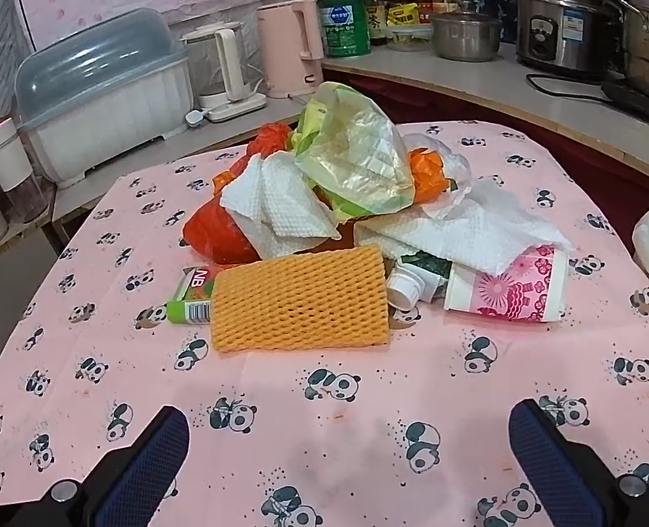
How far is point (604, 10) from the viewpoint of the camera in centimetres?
57.0

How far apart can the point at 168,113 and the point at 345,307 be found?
27.91 inches

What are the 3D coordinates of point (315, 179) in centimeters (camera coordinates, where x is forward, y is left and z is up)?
(27.2, 0.7, 5.9)

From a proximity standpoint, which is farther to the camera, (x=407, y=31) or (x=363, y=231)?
(x=407, y=31)

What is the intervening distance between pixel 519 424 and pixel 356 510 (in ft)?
0.432

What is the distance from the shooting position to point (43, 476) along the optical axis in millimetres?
215

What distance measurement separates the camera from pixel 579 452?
0.232 ft

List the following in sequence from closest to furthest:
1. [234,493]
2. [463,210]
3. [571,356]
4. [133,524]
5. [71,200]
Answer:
[133,524], [234,493], [571,356], [463,210], [71,200]

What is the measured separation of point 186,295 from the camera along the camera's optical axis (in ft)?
1.051

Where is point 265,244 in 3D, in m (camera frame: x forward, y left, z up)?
(0.313, 0.047, 0.015)

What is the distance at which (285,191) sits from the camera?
1.023 feet

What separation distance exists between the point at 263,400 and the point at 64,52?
849 mm

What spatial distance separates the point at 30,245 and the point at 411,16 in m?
1.174

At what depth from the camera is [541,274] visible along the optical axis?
25.2 cm

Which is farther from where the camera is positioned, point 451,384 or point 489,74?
point 489,74

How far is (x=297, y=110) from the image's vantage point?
32.02 inches

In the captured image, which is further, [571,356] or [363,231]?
[363,231]

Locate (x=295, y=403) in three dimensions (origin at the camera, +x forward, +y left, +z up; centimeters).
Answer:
(24.6, 2.0, -9.2)

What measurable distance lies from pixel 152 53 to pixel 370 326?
79.6 cm

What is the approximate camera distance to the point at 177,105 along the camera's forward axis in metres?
0.770

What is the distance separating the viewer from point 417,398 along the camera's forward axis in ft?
0.772

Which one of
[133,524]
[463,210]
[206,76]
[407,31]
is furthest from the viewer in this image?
[407,31]

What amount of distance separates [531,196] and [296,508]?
1.259 ft
